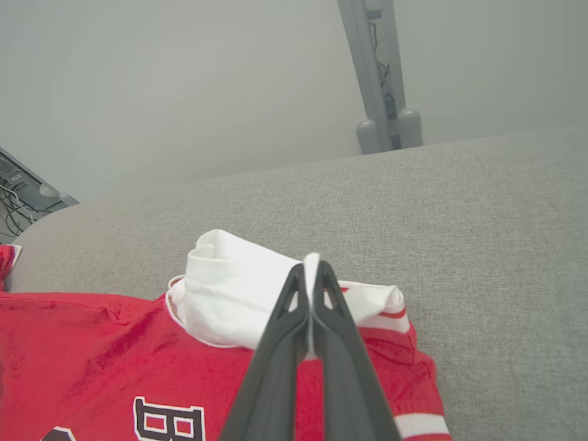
how much farther is the point at (109,81) compared to the point at (250,44)
No need to be exact. approx. 0.11 meters
how much farther is the point at (345,105) compared to the point at (432,59)
No need to be exact. approx. 0.08 meters
how much farther is the point at (75,51) compared to the point at (470,314)
No need to be exact. approx. 0.42 meters
Tell me the distance from the camera to the point at (95,80). No need to be exact. approx. 0.63 meters
What distance is there between the point at (109,81) and the point at (250,44)? No need to be exact. approx. 0.31 meters
